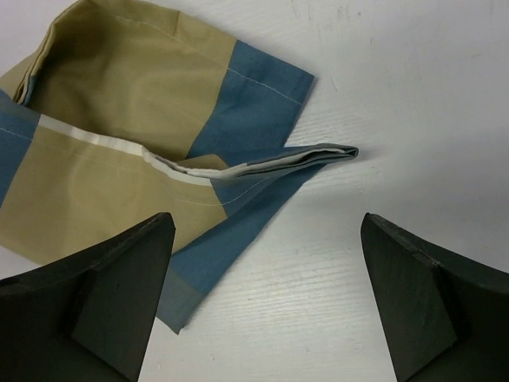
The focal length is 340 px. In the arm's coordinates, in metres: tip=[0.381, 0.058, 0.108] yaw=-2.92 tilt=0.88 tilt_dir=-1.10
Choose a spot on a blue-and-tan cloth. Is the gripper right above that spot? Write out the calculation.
Blue-and-tan cloth: at (140, 113)
Spot straight below the gripper: (308, 198)
Gap right in the picture ≈ -0.137 m
Gap up in the picture ≈ 0.068 m
Picture right, in the arm's axes = (cos(yaw), sin(yaw)) = (cos(-2.92), sin(-2.92)) = (-0.976, -0.220)
Picture up, in the arm's axes = (-sin(yaw), cos(yaw)) = (0.220, -0.976)
Move = gap right · picture right + gap up · picture up = -0.137 · (-0.976, -0.220) + 0.068 · (0.220, -0.976) = (0.149, -0.036) m
New position = tip + move = (0.381, 0.058) + (0.149, -0.036) = (0.530, 0.022) m
Distance to move = √(0.149² + (-0.036)²) = 0.153 m
Lined up (within 0.02 m)? 0.153 ≥ 0.02, so no
